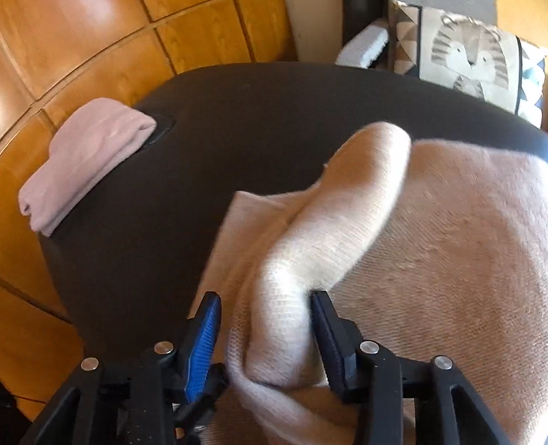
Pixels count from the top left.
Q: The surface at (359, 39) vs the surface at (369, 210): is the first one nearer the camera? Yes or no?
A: no
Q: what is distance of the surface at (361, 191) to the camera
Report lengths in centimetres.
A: 12.2 cm
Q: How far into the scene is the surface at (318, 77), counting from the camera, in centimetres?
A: 37.3 cm
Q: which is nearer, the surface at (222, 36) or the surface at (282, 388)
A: the surface at (282, 388)
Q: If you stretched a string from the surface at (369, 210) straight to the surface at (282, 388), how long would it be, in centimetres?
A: 8.9 cm
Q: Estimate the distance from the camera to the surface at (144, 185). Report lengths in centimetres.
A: 30.2 cm
